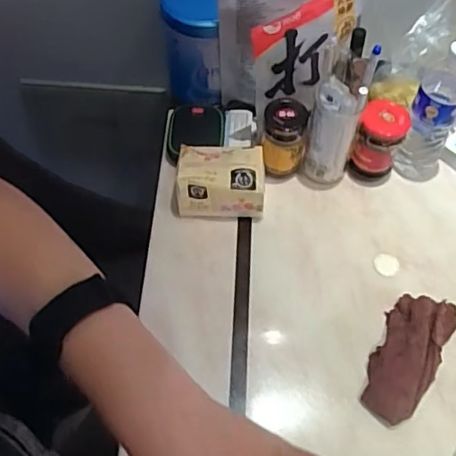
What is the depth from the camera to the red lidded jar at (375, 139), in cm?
81.6
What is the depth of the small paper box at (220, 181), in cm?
81.3
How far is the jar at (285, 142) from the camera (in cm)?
82.2
